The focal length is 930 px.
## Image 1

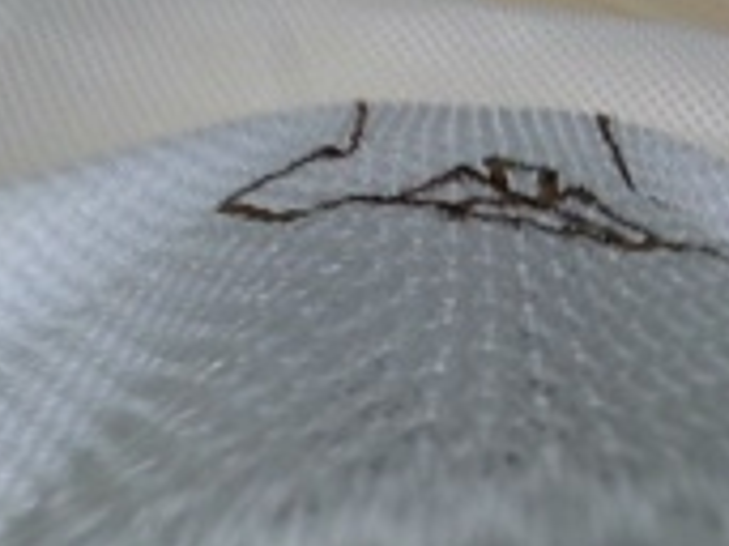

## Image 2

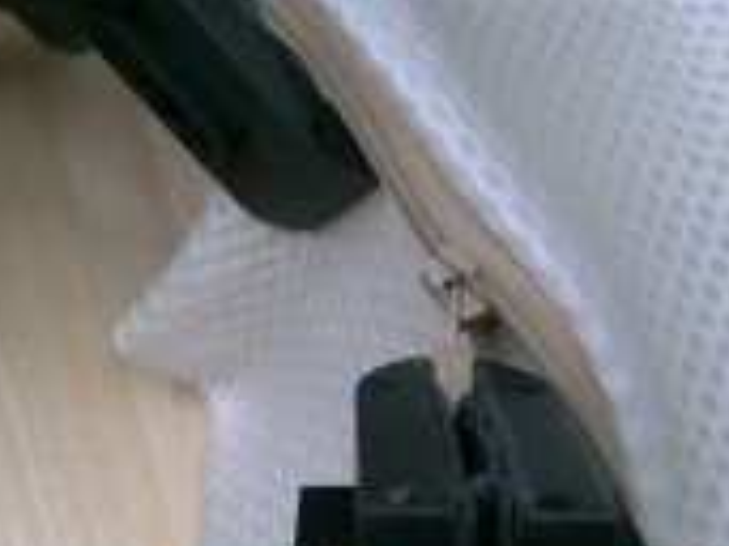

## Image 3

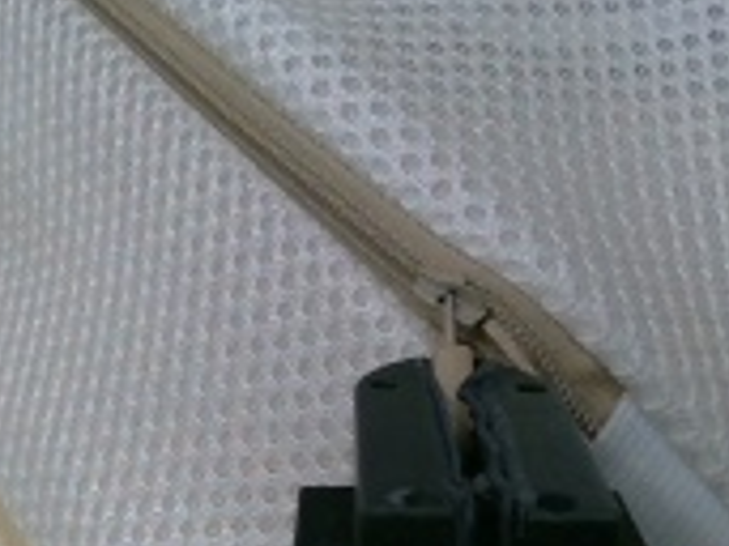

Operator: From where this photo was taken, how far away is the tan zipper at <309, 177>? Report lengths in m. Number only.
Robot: 0.121
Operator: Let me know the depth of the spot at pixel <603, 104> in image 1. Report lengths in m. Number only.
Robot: 0.243
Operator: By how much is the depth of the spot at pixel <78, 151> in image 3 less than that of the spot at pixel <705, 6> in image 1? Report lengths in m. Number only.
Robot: 0.140
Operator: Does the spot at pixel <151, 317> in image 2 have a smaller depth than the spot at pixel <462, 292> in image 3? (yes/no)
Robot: no
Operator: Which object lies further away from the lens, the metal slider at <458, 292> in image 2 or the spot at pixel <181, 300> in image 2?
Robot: spot at pixel <181, 300> in image 2
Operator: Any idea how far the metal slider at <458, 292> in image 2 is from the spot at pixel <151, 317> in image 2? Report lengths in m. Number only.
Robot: 0.085
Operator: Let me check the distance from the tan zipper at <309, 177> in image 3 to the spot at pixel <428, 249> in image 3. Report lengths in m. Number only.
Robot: 0.024
